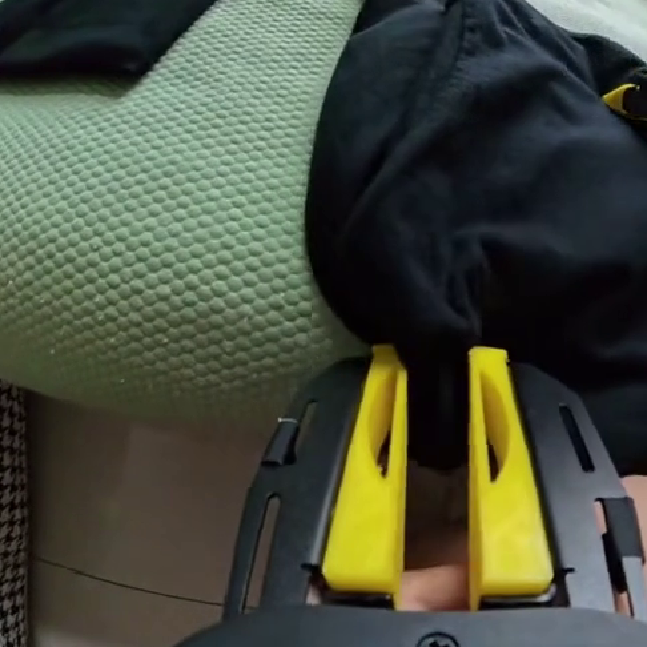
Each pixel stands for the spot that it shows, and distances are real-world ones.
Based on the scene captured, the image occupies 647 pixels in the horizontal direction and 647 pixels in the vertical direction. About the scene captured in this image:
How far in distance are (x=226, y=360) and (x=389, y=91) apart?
6.10 inches

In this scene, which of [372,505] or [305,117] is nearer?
[372,505]

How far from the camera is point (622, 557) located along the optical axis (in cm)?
4.6

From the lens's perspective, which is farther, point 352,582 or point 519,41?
point 519,41

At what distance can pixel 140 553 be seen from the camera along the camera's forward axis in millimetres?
507

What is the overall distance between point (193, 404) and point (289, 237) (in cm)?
9.4

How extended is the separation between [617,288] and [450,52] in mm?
163

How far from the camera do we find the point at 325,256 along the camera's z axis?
0.535 ft

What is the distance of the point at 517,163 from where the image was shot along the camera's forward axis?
170 mm

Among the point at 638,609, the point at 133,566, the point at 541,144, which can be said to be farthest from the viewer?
the point at 133,566

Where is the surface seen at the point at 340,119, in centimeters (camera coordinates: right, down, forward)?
(0.3, -10.1, 17.5)

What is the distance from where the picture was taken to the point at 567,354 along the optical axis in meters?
0.158

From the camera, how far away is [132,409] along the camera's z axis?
0.639 ft

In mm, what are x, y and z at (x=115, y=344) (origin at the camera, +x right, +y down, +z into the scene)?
(-102, 7, 173)

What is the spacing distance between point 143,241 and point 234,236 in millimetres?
44

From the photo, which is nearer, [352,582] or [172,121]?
[352,582]

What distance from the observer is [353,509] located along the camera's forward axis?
0.236ft

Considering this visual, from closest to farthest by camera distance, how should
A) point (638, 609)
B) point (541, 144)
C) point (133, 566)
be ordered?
point (638, 609) < point (541, 144) < point (133, 566)

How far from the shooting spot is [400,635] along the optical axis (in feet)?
0.140

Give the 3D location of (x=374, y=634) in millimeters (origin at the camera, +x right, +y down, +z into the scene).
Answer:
(4, 46, 44)

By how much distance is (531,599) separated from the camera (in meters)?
0.049

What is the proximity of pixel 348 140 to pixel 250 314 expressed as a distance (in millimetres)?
91
